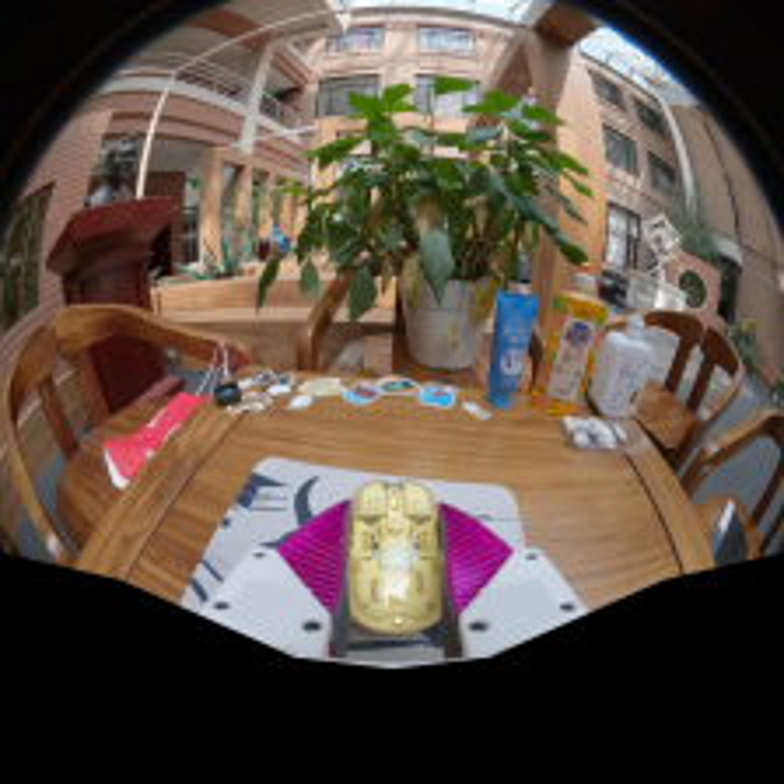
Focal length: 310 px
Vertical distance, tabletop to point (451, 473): 0.0in
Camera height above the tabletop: 8.6in
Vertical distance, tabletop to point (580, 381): 2.4in
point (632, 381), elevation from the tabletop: 2.8in
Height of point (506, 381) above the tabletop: 1.6in
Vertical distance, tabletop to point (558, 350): 3.8in
